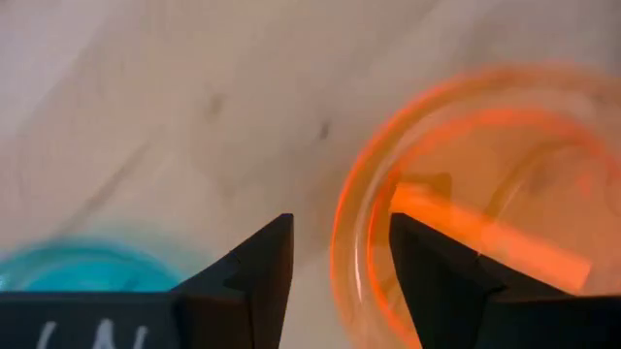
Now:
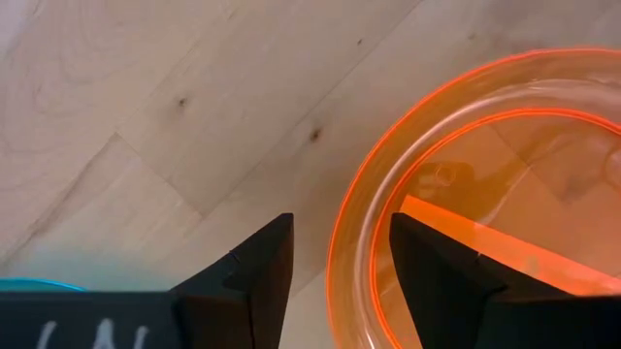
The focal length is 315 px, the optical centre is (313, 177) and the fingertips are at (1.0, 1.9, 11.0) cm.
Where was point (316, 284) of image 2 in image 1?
[320, 262]
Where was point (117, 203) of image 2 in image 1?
[159, 185]
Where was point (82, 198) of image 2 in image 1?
[131, 180]
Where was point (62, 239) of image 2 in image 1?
[113, 214]
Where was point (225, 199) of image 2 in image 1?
[246, 183]
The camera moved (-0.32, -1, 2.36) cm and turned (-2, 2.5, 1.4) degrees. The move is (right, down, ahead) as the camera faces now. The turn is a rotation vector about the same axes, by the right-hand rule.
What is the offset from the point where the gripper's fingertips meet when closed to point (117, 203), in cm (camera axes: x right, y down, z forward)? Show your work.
Match in image 1: (159, 185)
Lens distortion: small
With the camera's turn undone = (159, 185) rotated by (2, -2.5, -1.4) degrees = (142, 178)
Disparity in x = 142 - 117 = 25 px
Pixels from centre = 142 - 313 = -171 px
Depth = (focal length · move right - pixels from centre · move ahead) / disparity = (315 · (-0.32) - (-171) · 2.36) / 25 = (-100.8 - (-403.56)) / 25 = 302.76 / 25 = 12.1 cm
Right of the camera = (x - centre x) · depth / focal length = (117 - 313) · 12.1 / 315 = -7.5 cm
Down from the camera = (y - centre y) · depth / focal length = (203 - 177) · 12.1 / 315 = 1.0 cm
Offset = (right, down, depth) - fingertips = (-7.5, 1.0, 12.1) - (1.0, 1.9, 11.0) = (-8.5, -0.9, 1.1) cm
Would the fingertips close on that exact spot? no
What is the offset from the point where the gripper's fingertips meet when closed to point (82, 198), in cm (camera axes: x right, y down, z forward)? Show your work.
Match in image 1: (131, 180)
Lens distortion: small
With the camera's turn undone = (131, 180) rotated by (2, -2.5, -1.4) degrees = (112, 174)
Disparity in x = 112 - 82 = 30 px
Pixels from centre = 112 - 313 = -201 px
Depth = (focal length · move right - pixels from centre · move ahead) / disparity = (315 · (-0.32) - (-201) · 2.36) / 30 = (-100.8 - (-474.36)) / 30 = 373.56 / 30 = 12.5 cm
Right of the camera = (x - centre x) · depth / focal length = (82 - 313) · 12.5 / 315 = -9.2 cm
Down from the camera = (y - centre y) · depth / focal length = (198 - 177) · 12.5 / 315 = 0.8 cm
Offset = (right, down, depth) - fingertips = (-9.2, 0.8, 12.5) - (1.0, 1.9, 11.0) = (-10.2, -1.1, 1.5) cm
Would the fingertips close on that exact spot? no
